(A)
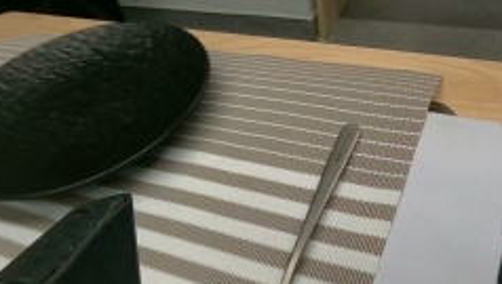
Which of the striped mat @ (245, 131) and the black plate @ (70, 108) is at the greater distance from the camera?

the black plate

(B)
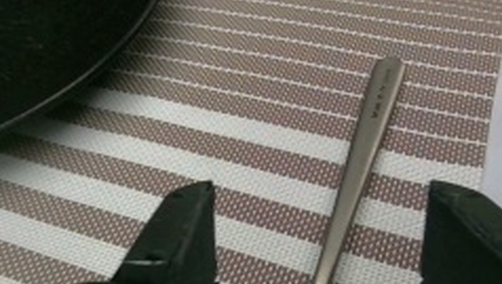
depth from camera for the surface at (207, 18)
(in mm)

238 millimetres

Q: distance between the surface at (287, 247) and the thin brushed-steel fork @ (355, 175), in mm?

35 millimetres

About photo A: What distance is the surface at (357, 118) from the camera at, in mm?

312 millimetres

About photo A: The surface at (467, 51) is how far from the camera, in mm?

1333 millimetres

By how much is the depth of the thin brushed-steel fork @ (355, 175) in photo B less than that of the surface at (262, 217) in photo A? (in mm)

105 millimetres

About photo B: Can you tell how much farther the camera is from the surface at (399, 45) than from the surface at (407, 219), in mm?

56 millimetres

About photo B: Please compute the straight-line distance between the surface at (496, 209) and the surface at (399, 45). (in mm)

138 millimetres

